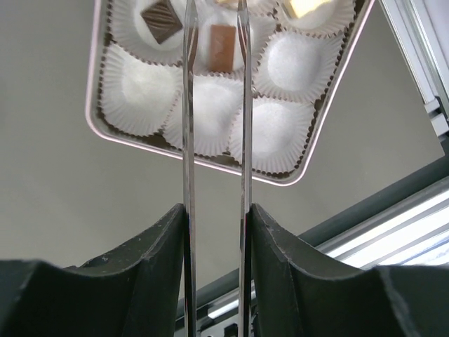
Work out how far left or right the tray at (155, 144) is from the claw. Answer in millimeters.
Left: 55 mm
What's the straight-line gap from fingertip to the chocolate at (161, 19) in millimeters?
Approx. 170 mm
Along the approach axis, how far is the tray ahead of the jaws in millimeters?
Approx. 89 mm
